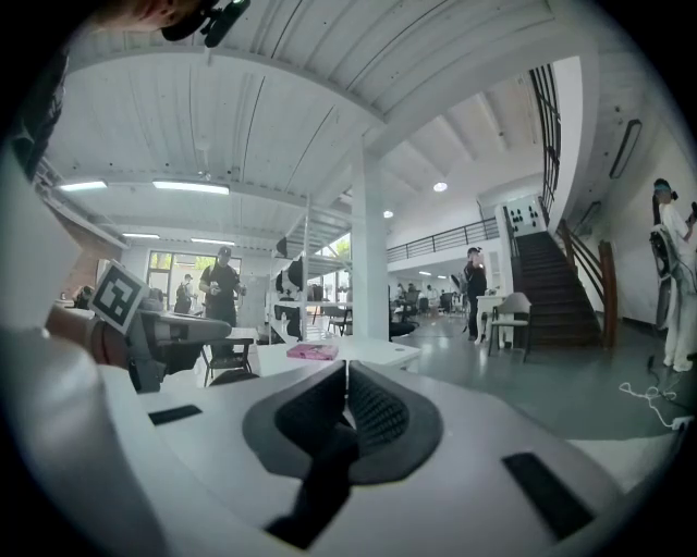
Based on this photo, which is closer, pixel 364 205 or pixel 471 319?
pixel 364 205

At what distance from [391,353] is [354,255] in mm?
922

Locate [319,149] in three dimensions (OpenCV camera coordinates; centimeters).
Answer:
(-39.9, -162.1, 172.3)

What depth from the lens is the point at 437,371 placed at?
5.160 feet

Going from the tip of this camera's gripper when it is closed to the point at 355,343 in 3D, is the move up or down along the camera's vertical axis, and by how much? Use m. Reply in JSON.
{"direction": "down", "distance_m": 0.400}

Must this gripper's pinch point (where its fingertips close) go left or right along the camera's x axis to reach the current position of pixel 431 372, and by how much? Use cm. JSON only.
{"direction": "right", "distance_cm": 89.9}

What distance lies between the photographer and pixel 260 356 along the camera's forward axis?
2.453 ft

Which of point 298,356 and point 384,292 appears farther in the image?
point 384,292

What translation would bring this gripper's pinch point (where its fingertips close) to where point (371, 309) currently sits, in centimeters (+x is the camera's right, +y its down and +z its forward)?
(17.5, 20.3, 121.8)

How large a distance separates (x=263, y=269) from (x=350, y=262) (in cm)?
452.8

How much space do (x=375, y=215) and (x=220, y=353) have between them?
8.109 ft

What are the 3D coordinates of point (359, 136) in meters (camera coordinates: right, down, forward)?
(0.099, -1.660, 1.555)

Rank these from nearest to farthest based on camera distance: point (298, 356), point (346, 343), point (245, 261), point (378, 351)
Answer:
point (298, 356)
point (378, 351)
point (346, 343)
point (245, 261)

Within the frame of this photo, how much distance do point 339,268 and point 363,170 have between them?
1.11 metres

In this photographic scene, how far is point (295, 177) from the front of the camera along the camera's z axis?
221.3cm

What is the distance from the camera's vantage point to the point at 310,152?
1.77 meters

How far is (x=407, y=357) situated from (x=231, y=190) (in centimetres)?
306.1

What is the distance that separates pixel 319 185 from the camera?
2.43 metres

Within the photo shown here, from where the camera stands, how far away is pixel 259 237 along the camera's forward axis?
3.88m

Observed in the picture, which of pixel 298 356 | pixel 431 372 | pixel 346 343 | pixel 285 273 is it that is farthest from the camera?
pixel 285 273

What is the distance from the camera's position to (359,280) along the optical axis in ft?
4.61

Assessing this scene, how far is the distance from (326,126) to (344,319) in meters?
2.42

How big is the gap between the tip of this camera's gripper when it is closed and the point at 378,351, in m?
0.88

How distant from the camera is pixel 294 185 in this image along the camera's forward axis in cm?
237.9

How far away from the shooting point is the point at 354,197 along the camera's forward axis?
156.6 cm

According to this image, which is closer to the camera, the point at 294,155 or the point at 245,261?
the point at 294,155

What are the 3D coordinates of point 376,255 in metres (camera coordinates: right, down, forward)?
(0.218, -0.206, 1.415)
